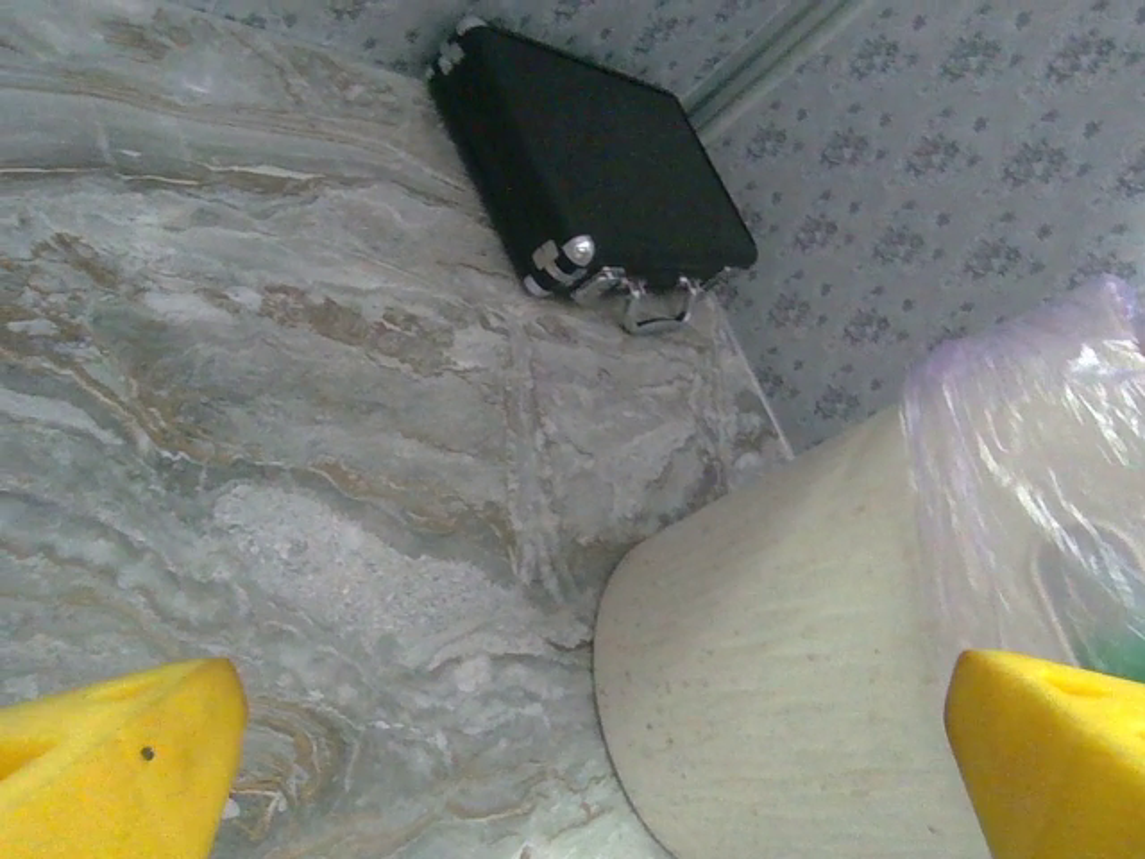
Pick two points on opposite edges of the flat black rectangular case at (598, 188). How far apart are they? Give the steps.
Actual size: about 26.5 cm
Edges: (515, 32), (669, 321)
Size in pixels = sqrt((669 - 515)^2 + (321 - 32)^2) = 327 px
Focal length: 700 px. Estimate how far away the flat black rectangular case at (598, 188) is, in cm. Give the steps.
Distance = focal length * actual size / size in pixels = 700 * 26.5 / 327 = 56.7 cm
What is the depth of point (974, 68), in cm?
63.8
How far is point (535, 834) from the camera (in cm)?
34.5
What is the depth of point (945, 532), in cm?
24.9
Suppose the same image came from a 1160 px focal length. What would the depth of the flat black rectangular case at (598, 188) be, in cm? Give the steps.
Distance = focal length * actual size / size in pixels = 1160 * 26.5 / 327 = 94.0 cm
